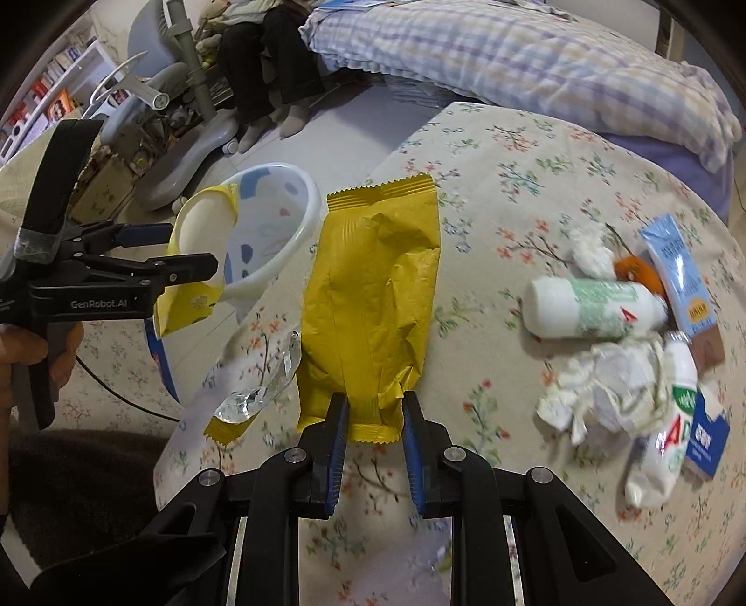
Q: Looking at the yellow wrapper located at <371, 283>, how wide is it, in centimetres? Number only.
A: 5.3
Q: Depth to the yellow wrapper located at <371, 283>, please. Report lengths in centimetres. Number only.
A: 11.6
